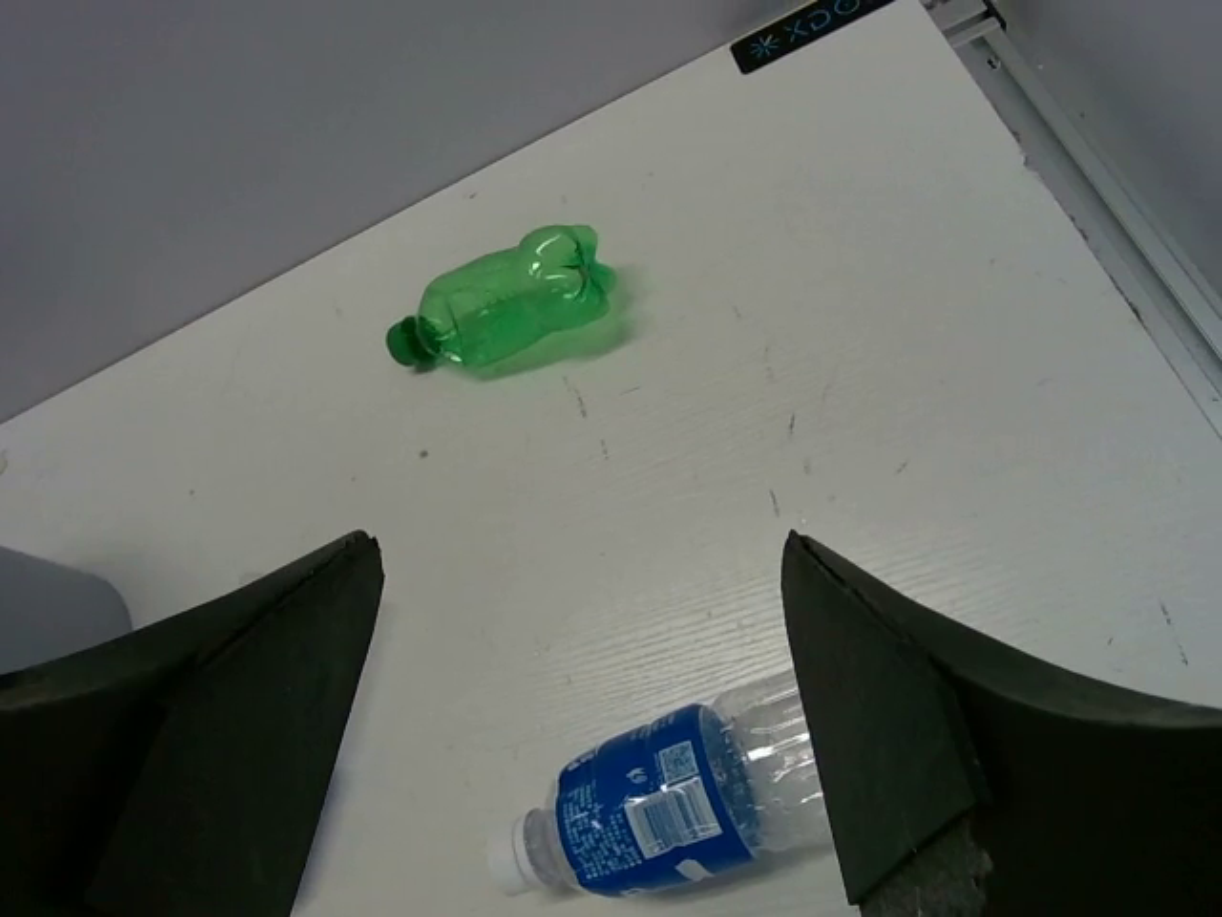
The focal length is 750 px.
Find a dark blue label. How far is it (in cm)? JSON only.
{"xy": [642, 816], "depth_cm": 29.2}
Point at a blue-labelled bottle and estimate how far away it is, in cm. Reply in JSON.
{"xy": [707, 791], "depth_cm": 28.6}
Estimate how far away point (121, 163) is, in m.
0.501
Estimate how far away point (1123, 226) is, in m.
0.373
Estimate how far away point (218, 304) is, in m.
0.624
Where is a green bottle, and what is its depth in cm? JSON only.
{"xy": [499, 304], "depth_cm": 43.7}
